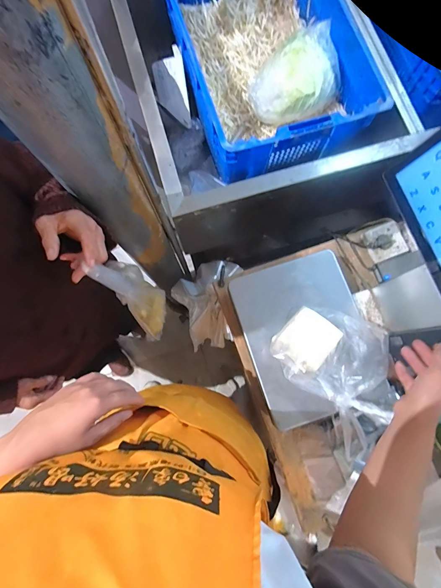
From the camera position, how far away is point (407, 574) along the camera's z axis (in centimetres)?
32.1

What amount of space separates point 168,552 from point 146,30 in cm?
119.2

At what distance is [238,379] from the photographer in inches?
55.34

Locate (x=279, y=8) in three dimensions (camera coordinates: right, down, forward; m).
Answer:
(0.181, -0.873, 0.931)

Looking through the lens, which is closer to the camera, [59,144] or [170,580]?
[170,580]

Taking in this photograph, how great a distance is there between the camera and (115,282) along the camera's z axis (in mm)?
521

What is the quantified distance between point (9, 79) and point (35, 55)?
3.2 centimetres

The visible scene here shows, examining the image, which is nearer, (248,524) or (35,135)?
(248,524)

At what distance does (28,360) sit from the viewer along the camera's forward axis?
0.587 m

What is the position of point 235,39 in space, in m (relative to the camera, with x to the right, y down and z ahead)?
(0.045, -0.775, 0.926)

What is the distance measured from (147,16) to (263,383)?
1.085 metres

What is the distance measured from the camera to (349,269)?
30.31 inches

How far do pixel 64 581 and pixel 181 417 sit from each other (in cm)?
27.9

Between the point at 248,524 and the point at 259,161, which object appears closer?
the point at 248,524

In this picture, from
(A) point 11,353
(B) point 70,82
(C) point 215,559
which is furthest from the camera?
(A) point 11,353

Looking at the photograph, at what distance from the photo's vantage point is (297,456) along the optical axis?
67.2 centimetres

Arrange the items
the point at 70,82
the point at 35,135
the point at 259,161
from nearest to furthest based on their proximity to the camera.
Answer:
1. the point at 70,82
2. the point at 35,135
3. the point at 259,161

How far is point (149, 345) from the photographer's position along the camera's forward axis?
1.470 meters

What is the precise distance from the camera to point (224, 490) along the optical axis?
28.3 centimetres

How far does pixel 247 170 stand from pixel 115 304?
19.15 inches

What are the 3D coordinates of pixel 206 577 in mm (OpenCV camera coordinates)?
(-9, 189, 203)

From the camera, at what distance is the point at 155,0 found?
0.917m

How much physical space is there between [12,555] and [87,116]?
1.309 feet
